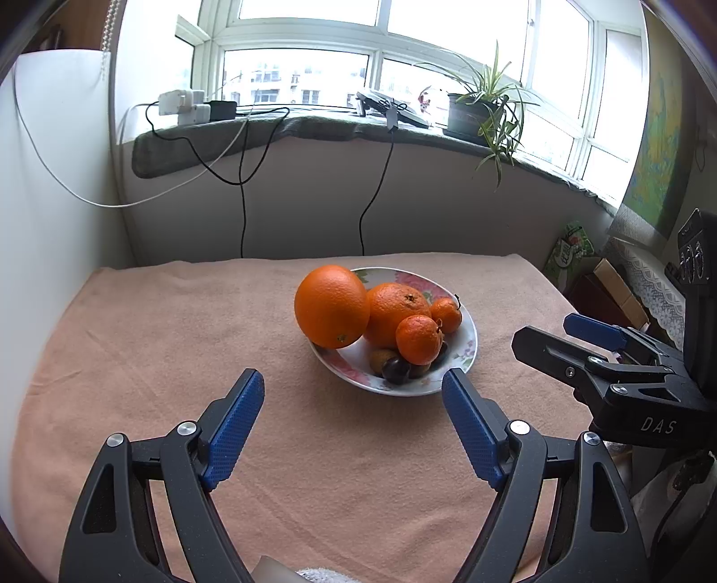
Across, is the large smooth orange at (332, 298) bigger than 4 in? Write 1 for yes and 0 for no. Answer: 0
Measure how far the large smooth orange at (332, 298) and the flowered plate at (347, 363) are from each other. Give it in inches. Just the number. Answer: 2.6
